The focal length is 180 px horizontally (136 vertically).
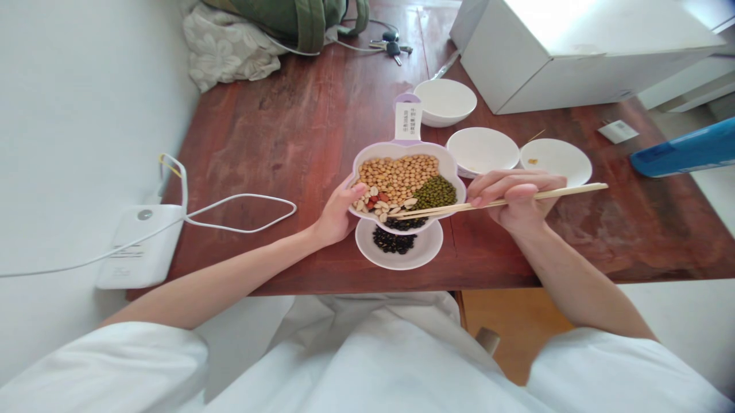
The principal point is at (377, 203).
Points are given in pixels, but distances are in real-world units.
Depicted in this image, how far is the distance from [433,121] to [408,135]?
0.175 metres

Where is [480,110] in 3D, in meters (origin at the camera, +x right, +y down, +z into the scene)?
(0.224, -0.267, 0.394)

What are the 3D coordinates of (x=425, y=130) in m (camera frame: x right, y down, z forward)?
(0.101, -0.199, 0.376)

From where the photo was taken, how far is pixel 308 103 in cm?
37.5

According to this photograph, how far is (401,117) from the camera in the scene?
196mm

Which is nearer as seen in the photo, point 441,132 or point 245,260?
point 245,260

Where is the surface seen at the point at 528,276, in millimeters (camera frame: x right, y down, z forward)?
(244, 157, 293)

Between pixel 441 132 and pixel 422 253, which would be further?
pixel 441 132

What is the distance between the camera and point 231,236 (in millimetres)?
289

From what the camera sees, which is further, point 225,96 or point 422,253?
point 225,96

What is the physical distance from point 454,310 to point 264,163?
581 mm

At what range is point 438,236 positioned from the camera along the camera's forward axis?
24.9 cm

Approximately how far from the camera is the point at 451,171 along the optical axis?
21.7cm

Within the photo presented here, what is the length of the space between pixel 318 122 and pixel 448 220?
0.353 metres

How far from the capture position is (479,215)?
0.319 meters

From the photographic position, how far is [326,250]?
0.289m

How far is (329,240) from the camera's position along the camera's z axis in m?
0.233

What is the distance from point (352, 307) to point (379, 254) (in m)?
0.223

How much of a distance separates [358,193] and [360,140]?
22.0 cm

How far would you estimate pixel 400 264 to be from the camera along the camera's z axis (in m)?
0.248

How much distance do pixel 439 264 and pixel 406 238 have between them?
77 millimetres
